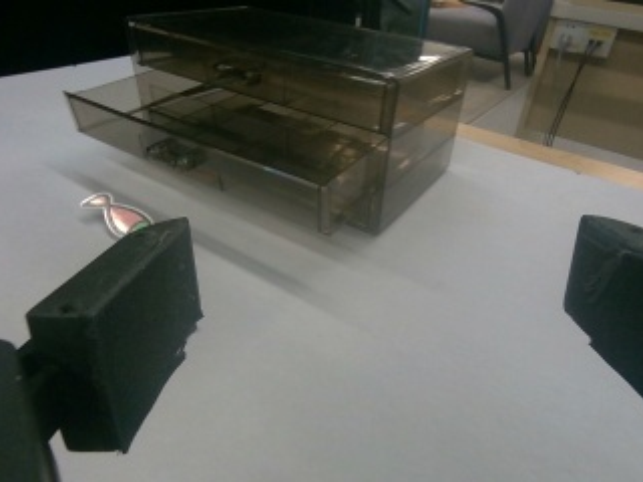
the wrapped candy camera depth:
29.7 centimeters.
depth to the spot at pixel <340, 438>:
17.7 centimeters.
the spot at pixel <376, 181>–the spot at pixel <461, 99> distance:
13.0 centimeters.
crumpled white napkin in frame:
False.
